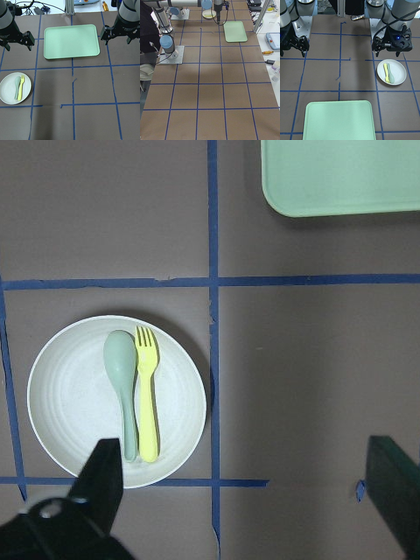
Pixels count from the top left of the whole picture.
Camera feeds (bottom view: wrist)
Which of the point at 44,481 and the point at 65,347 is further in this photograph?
the point at 44,481

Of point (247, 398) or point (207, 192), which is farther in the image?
point (247, 398)

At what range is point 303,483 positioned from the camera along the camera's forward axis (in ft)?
1.592

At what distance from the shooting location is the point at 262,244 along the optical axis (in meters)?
0.427

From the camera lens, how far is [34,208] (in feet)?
1.422

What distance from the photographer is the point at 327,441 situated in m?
0.471

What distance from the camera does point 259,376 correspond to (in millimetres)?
460

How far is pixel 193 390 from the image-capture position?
46.0cm

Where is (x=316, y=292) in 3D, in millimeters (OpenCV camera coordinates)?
(113, -61, 434)

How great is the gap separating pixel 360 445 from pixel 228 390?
16.5 cm

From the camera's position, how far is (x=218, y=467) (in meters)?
0.488

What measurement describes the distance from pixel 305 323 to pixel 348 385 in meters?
0.085

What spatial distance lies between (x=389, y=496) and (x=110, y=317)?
13.78 inches

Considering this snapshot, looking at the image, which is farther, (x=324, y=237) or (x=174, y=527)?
(x=174, y=527)

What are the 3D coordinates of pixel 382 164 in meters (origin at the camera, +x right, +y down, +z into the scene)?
(0.170, -0.183, 0.398)

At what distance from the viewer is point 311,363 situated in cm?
45.2

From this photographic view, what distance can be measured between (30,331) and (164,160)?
238 mm

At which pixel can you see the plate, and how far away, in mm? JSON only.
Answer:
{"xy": [71, 402], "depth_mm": 476}
